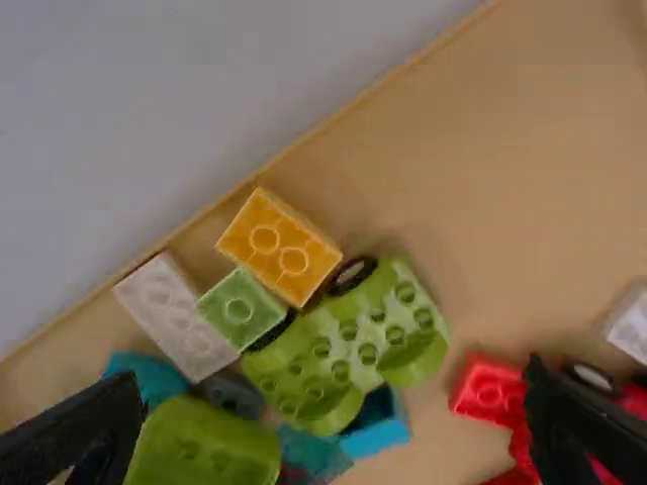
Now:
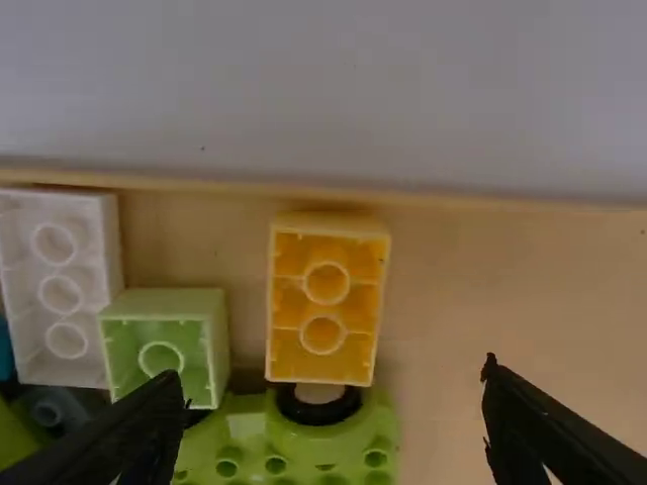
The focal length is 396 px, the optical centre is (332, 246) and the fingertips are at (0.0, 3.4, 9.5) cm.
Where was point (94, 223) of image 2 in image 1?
[169, 272]
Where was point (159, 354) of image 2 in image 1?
[237, 307]
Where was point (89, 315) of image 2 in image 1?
[201, 325]
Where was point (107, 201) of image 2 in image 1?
[165, 256]
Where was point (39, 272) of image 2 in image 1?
[162, 313]
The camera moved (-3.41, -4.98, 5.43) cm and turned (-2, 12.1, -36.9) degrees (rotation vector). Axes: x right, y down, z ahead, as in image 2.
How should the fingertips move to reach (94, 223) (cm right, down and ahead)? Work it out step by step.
Match in image 1: (169, 272)
Lens distortion: small
With the camera's turn undone = (169, 272) rotated by (2, -12.1, 36.9) degrees = (90, 118)
Shift in y = 118 - 223 = -105 px
Pixels from centre = 118 - 246 = -128 px
Depth = (focal length * move down - pixels from centre * move ahead) / shift = (396 * (-4.98) - (-128) * 5.43) / (-105) = (-1972.08 - (-695.04)) / (-105) = -1277.04 / (-105) = 12.2 cm
Right of the camera = (x - centre x) * depth / focal length = (94 - 332) * 12.2 / 396 = -7.3 cm
Down from the camera = (y - centre y) * depth / focal length = (223 - 246) * 12.2 / 396 = -0.7 cm
Offset = (right, down, depth) - fingertips = (-7.3, -0.7, 12.2) - (0.0, 3.4, 9.5) = (-7.3, -4.1, 2.7) cm
Between the fingers? no
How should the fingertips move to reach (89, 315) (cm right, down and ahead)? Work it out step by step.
Match in image 1: (201, 325)
Lens distortion: small
With the camera's turn undone = (201, 325) rotated by (2, -12.1, 36.9) degrees = (86, 187)
Shift in y = 187 - 315 = -128 px
Pixels from centre = 187 - 246 = -59 px
Depth = (focal length * move down - pixels from centre * move ahead) / shift = (396 * (-4.98) - (-59) * 5.43) / (-128) = (-1972.08 - (-320.37)) / (-128) = -1651.71 / (-128) = 12.9 cm
Right of the camera = (x - centre x) * depth / focal length = (89 - 332) * 12.9 / 396 = -7.9 cm
Down from the camera = (y - centre y) * depth / focal length = (315 - 246) * 12.9 / 396 = 2.2 cm
Offset = (right, down, depth) - fingertips = (-7.9, 2.2, 12.9) - (0.0, 3.4, 9.5) = (-7.9, -1.2, 3.4) cm
Between the fingers? no
